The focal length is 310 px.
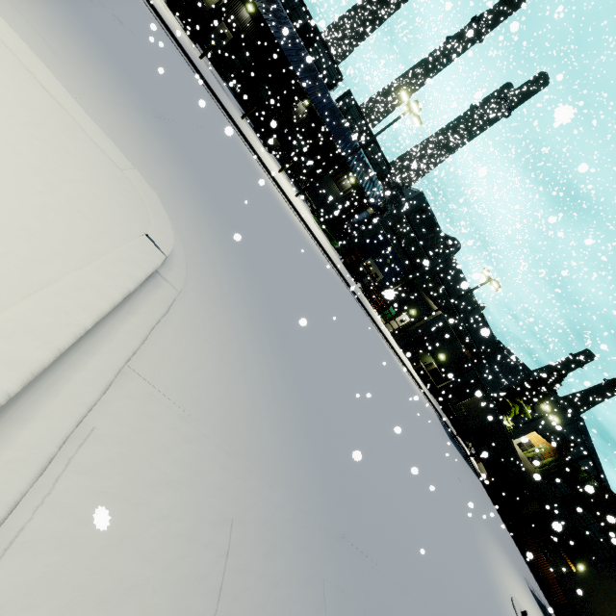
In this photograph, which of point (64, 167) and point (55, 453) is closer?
point (55, 453)

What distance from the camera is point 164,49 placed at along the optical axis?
1209 centimetres

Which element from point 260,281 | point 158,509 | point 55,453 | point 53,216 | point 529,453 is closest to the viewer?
point 55,453

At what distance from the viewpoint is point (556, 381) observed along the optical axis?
1437 inches

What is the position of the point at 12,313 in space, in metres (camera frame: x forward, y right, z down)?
(1.76, -1.69, 0.03)

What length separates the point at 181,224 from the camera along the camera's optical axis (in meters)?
4.92

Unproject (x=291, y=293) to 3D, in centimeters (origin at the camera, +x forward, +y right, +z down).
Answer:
(828, -45, -40)

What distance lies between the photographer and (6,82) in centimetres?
284

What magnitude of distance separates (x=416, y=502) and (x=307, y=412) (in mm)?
4698

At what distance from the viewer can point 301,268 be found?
11.5 metres

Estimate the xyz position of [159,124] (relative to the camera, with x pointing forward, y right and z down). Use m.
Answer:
(6.69, -3.23, -3.98)

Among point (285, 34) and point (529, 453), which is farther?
point (529, 453)

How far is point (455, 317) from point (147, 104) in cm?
3840

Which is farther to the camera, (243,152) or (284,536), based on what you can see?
(243,152)

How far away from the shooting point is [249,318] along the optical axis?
5.21 meters

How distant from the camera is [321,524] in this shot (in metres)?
3.71

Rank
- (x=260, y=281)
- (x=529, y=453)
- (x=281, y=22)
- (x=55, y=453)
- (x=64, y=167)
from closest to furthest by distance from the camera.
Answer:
(x=55, y=453)
(x=64, y=167)
(x=260, y=281)
(x=281, y=22)
(x=529, y=453)

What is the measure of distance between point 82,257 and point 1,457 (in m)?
1.50

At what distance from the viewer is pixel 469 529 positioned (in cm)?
1124

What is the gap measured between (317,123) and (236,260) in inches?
1347

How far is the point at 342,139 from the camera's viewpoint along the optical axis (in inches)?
1238

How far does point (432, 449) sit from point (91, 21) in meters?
18.1

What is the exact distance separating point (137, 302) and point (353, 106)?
41390 mm
